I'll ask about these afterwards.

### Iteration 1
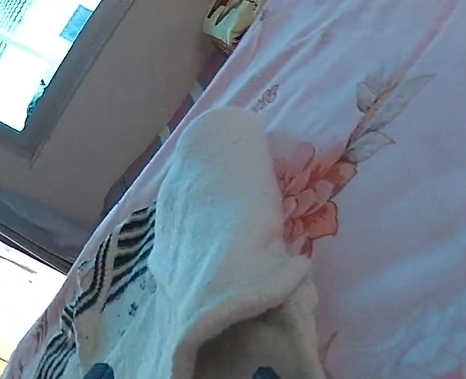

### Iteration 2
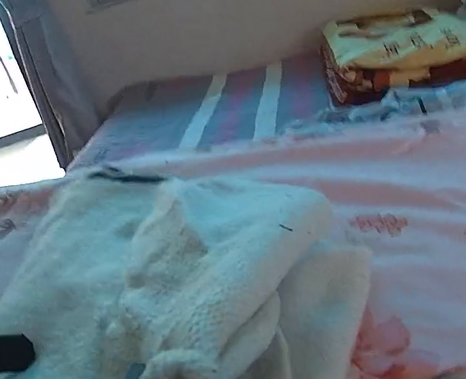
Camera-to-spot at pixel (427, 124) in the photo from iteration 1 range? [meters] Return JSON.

{"result_m": 0.20}

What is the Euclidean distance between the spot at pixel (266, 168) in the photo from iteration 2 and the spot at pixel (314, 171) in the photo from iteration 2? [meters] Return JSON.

{"result_m": 0.04}

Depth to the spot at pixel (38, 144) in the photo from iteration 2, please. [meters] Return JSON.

{"result_m": 2.82}

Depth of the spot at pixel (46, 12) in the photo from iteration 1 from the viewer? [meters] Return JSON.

{"result_m": 1.87}

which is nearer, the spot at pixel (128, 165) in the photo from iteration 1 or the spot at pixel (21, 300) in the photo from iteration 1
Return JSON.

{"result": "spot at pixel (128, 165) in the photo from iteration 1"}

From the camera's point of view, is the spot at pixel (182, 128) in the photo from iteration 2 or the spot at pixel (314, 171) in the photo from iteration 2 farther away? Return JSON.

{"result": "spot at pixel (182, 128) in the photo from iteration 2"}

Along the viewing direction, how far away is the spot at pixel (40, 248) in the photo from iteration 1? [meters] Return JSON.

{"result_m": 1.95}

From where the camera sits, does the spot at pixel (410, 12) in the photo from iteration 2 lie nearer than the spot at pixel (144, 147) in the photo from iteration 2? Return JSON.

{"result": false}

